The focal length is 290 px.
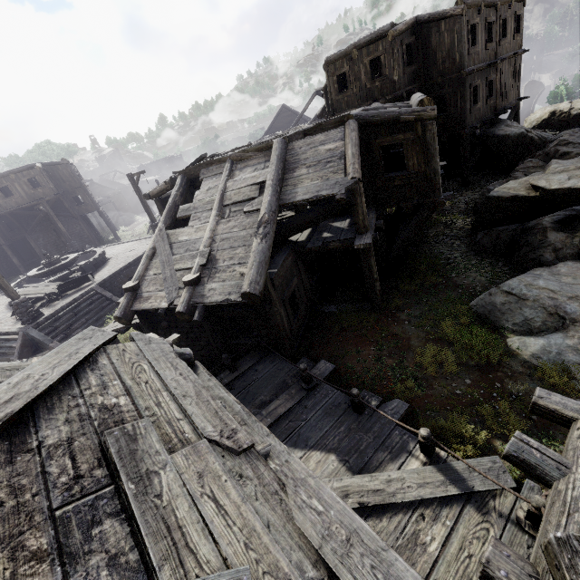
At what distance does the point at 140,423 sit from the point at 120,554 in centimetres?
99

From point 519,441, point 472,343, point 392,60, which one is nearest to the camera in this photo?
point 519,441

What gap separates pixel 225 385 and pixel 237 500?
6194mm

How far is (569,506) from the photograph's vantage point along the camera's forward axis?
7.07 feet

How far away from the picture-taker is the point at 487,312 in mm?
8289

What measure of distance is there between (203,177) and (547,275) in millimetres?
11624

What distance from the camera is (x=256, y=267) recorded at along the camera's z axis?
7.42 m

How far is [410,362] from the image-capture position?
7.72 metres

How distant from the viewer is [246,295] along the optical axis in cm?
725

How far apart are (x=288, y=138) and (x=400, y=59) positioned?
1004 centimetres

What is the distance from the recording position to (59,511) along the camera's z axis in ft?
6.71

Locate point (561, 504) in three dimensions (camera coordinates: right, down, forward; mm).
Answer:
(2055, 1622, 2195)

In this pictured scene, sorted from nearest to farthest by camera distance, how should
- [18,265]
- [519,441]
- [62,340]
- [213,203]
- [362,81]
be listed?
[519,441], [213,203], [62,340], [362,81], [18,265]

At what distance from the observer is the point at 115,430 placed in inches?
102

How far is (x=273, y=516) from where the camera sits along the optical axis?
2391 millimetres

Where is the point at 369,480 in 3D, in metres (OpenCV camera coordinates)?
(1.41, 3.39, 5.15)

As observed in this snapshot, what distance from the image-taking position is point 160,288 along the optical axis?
8.98 meters

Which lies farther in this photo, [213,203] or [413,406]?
[213,203]

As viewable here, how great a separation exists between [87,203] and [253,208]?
32418 mm

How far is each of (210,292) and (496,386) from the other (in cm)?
721

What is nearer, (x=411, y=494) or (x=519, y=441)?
(x=519, y=441)

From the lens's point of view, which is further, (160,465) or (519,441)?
(519,441)

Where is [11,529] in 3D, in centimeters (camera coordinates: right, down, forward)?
(-182, 156, 189)
